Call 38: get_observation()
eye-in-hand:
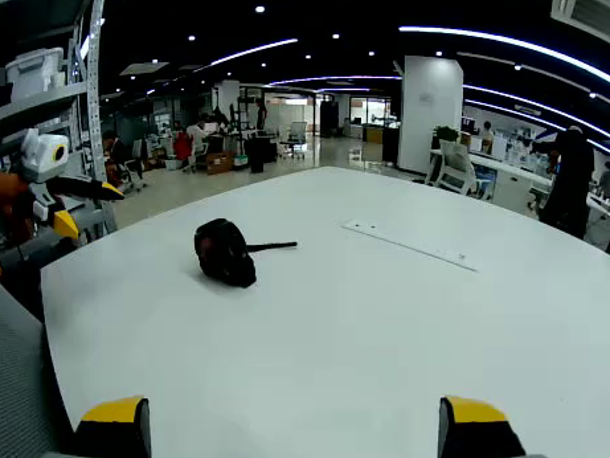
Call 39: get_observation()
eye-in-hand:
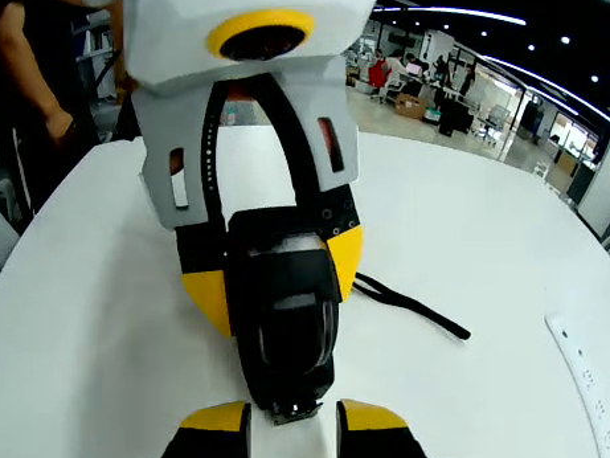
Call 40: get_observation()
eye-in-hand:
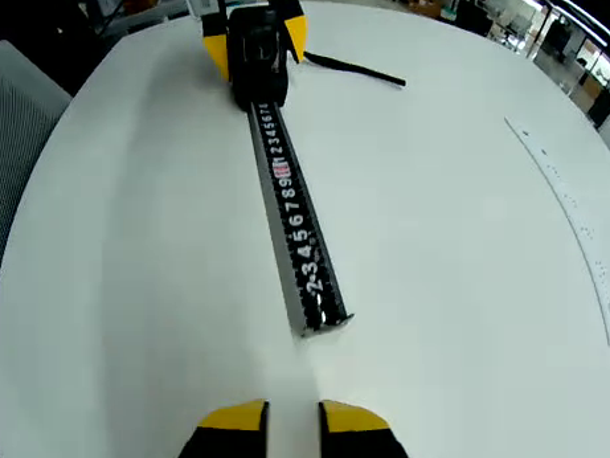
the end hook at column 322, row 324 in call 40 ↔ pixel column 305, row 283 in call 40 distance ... 2.3 cm
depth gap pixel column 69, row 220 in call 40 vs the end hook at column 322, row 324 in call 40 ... 3.4 cm
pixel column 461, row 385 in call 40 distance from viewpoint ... 12.4 cm
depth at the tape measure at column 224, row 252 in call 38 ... 37.3 cm
